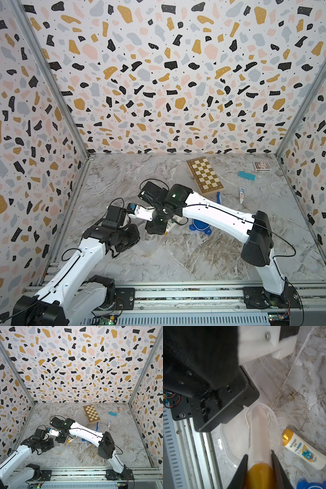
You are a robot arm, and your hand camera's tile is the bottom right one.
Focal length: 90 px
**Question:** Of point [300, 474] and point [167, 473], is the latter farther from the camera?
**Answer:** yes

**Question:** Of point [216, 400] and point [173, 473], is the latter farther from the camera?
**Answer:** yes

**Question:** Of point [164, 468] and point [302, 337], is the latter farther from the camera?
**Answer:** no

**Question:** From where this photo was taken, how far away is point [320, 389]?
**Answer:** 20.9 centimeters

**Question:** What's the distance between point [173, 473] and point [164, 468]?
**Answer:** 3.2 centimeters

